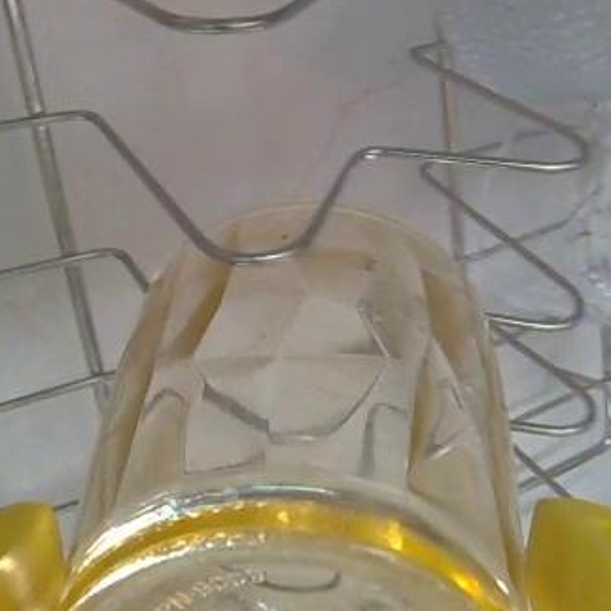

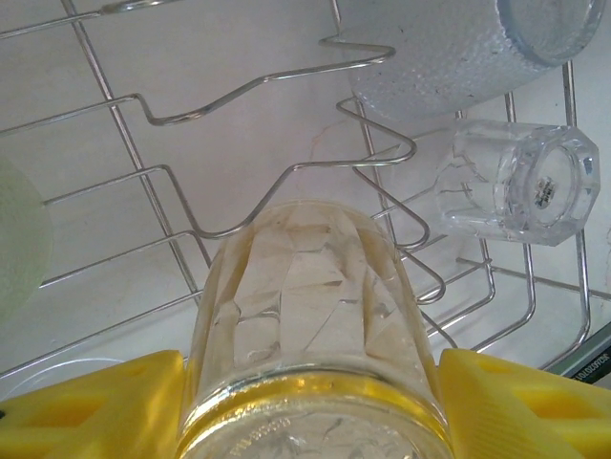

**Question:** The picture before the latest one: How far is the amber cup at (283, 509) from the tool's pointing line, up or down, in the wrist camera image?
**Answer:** Up: 1.7 cm

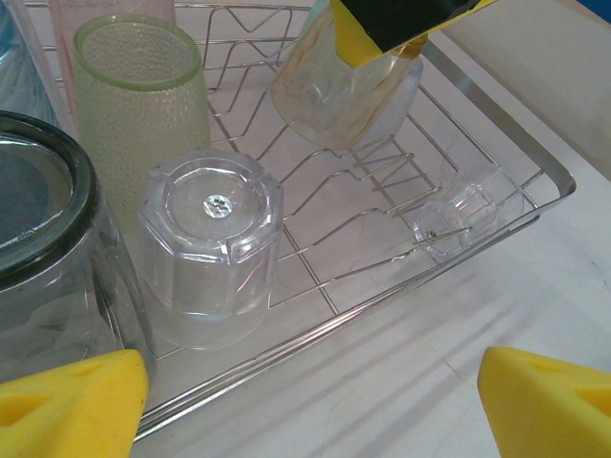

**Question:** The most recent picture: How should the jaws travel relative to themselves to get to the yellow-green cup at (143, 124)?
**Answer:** Left: 8.2 cm; up: 3.9 cm; forward: 11.8 cm

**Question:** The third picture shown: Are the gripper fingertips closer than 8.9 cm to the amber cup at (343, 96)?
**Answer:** No

